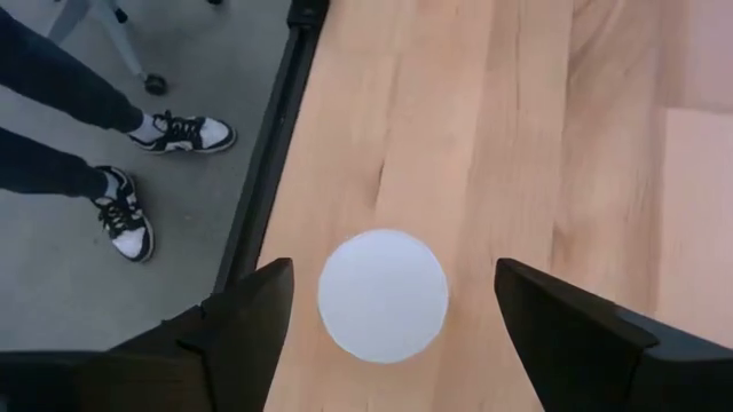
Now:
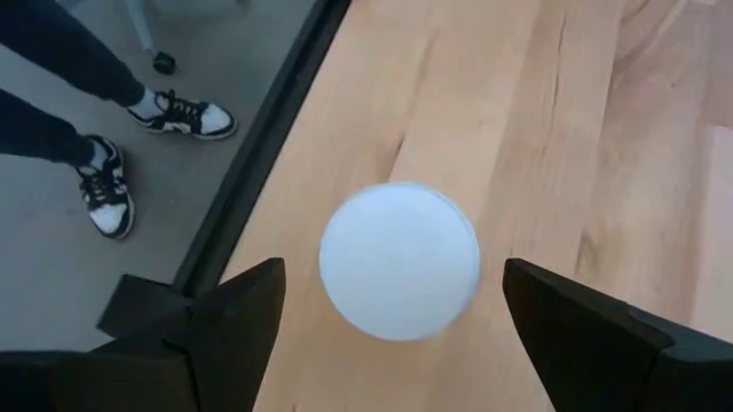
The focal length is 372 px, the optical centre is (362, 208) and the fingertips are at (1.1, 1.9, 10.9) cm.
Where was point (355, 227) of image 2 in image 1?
[345, 274]
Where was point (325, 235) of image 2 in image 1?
[323, 273]
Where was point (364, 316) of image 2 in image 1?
[359, 345]
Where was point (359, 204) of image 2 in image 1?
[348, 251]
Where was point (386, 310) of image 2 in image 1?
[377, 339]
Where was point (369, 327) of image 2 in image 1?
[362, 354]
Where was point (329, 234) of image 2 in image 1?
[326, 275]
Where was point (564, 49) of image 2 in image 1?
[521, 57]
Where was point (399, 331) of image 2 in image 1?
[389, 354]
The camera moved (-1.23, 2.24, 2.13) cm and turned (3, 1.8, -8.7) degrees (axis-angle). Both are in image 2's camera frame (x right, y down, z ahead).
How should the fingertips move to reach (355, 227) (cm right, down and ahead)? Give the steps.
Match in image 1: (345, 274)
Lens distortion: small
Without the rotation = (345, 274) rotated by (-3, -1.8, 8.7) degrees = (322, 290)
Disparity in y = 290 - 227 = 63 px
Pixels from centre = 290 - 208 = 82 px
Depth = (focal length × move down - pixels from centre × move ahead) / disparity = (372 × 2.24 - 82 × 2.13) / 63 = (833.28 - 174.66) / 63 = 658.62 / 63 = 10.5 cm
Right of the camera = (x - centre x) × depth / focal length = (355 - 362) × 10.5 / 372 = -0.2 cm
Down from the camera = (y - centre y) × depth / focal length = (227 - 208) × 10.5 / 372 = 0.5 cm
Offset = (right, down, depth) - fingertips = (-0.2, 0.5, 10.5) - (1.1, 1.9, 10.9) = (-1.3, -1.4, -0.4) cm
Between the fingers? maybe
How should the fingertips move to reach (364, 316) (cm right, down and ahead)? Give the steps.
Match in image 1: (359, 345)
Lens distortion: small
Without the rotation = (359, 345) rotated by (-3, -1.8, 8.7) degrees = (324, 365)
Disparity in y = 365 - 316 = 49 px
Pixels from centre = 365 - 208 = 157 px
Depth = (focal length × move down - pixels from centre × move ahead) / disparity = (372 × 2.24 - 157 × 2.13) / 49 = (833.28 - 334.41) / 49 = 498.87 / 49 = 10.2 cm
Right of the camera = (x - centre x) × depth / focal length = (364 - 362) × 10.2 / 372 = 0.1 cm
Down from the camera = (y - centre y) × depth / focal length = (316 - 208) × 10.2 / 372 = 3.0 cm
Offset = (right, down, depth) - fingertips = (0.1, 3.0, 10.2) - (1.1, 1.9, 10.9) = (-1.0, 1.1, -0.7) cm
Between the fingers? yes
